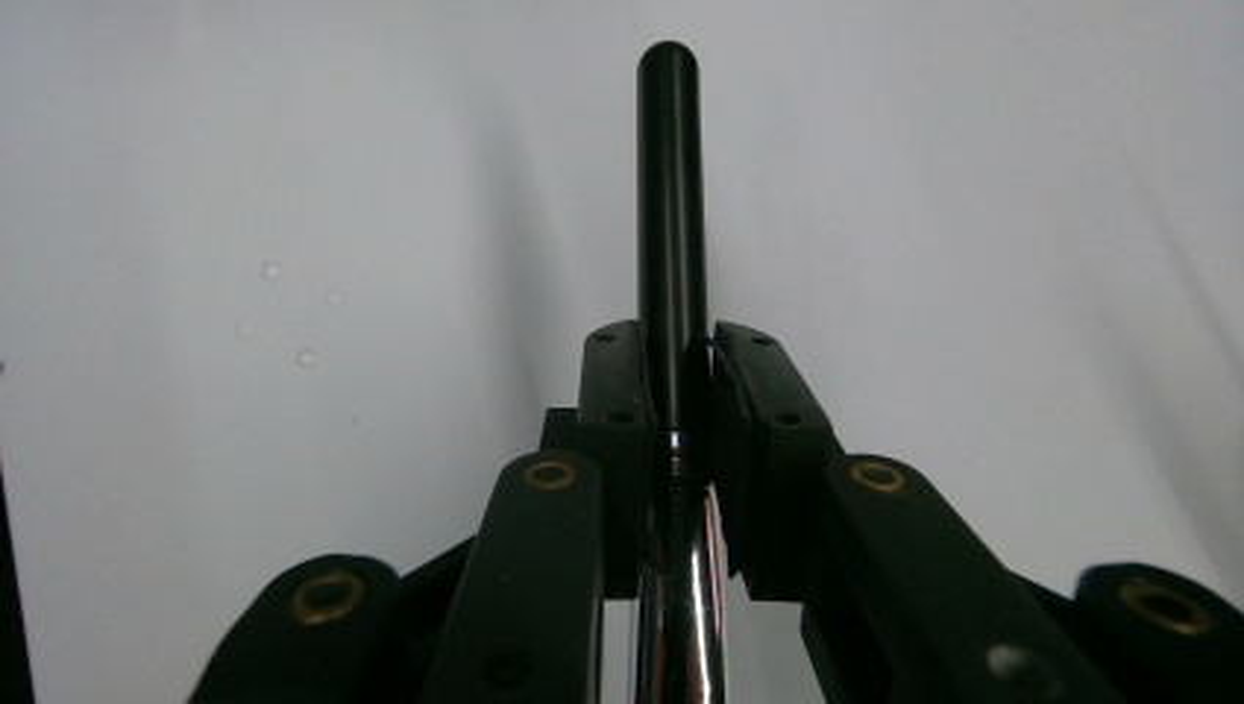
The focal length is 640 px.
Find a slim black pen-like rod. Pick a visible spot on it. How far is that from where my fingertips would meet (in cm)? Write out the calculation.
Where the fingertips would meet: pixel (671, 388), depth ≈ 11.2 cm
Slim black pen-like rod: pixel (670, 183), depth ≈ 9.6 cm
Forward = object depth - fingertip depth = 9.6 - 11.2 = -1.6 cm
Right of the fingertips ≈ -0.1 cm
Down from the fingertips ≈ -3.2 cm
Straight-line distance = √(forward² + right² + down²) = √((-1.6)² + (-0.1)² + (-3.2)²) = 3.6 cm
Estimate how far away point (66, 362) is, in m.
0.131
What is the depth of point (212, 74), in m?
0.154
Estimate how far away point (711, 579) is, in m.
0.083
